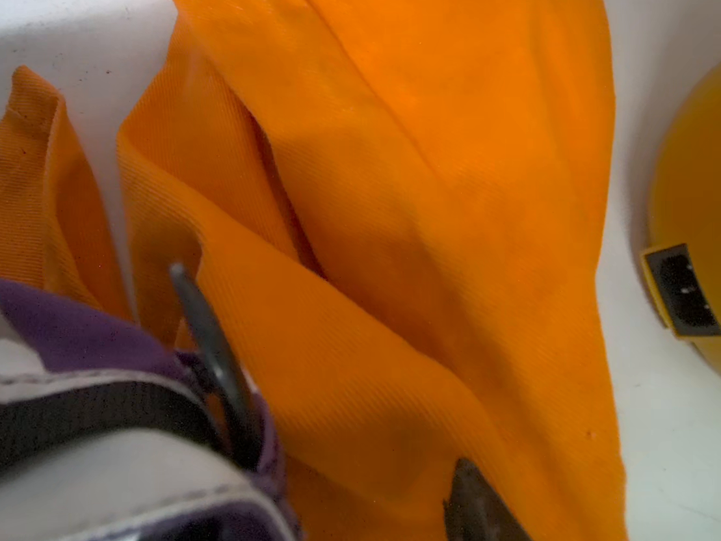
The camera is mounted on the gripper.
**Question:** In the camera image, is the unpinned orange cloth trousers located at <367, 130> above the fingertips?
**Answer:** Yes.

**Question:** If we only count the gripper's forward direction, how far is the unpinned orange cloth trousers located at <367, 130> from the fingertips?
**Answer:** 3.1 inches.

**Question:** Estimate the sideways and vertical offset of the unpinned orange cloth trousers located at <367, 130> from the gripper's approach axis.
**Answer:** Right by 0.4 inches, then up by 2.0 inches.

